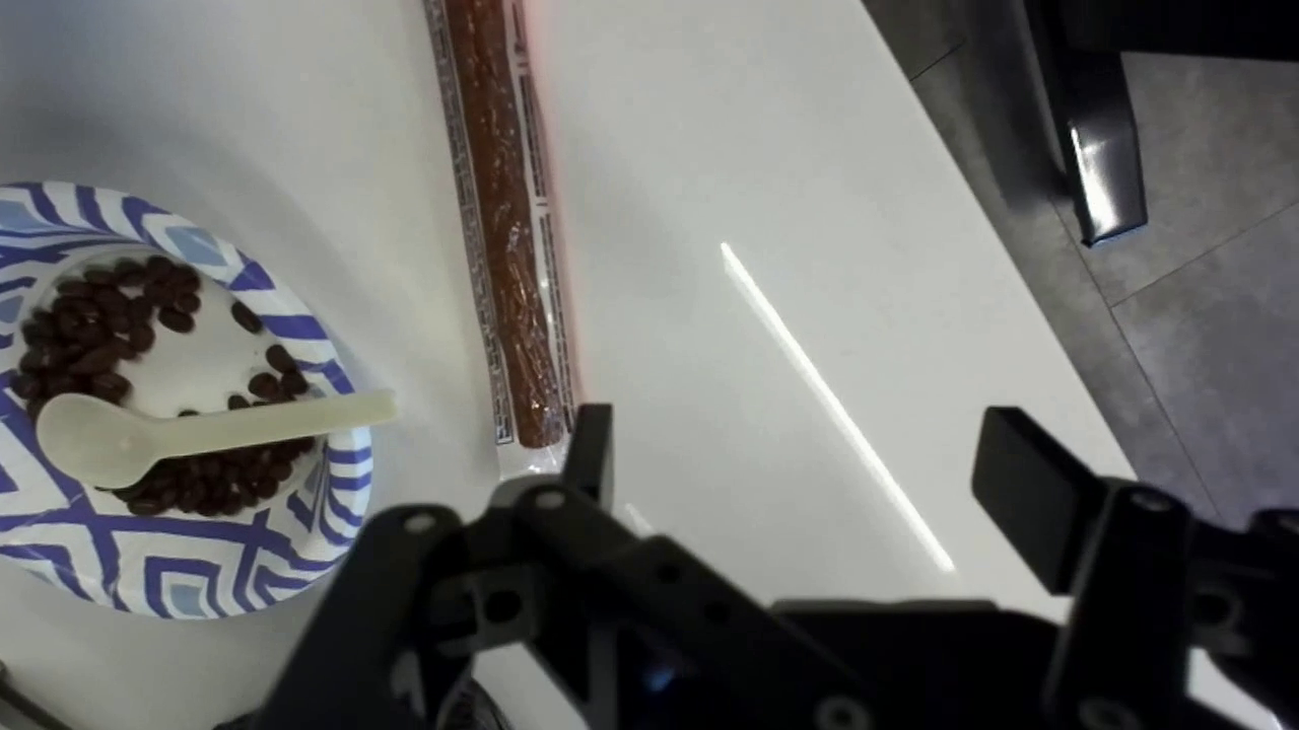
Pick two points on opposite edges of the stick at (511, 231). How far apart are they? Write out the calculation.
Real size ~ 2.8 cm
Endpoints: (464, 239), (555, 225)
Size in the image = sqrt((555 - 464)**2 + (239 - 225)**2) = 92 px
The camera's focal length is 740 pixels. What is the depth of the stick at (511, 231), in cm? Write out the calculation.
Depth = focal length * real size / size in the image = 740 * 2.8 / 92 = 22.5 cm
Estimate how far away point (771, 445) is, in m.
0.259
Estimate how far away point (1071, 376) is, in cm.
24.4
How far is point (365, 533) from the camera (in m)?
0.108
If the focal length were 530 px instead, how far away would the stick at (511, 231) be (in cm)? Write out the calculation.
Depth = focal length * real size / size in the image = 530 * 2.8 / 92 = 16.1 cm
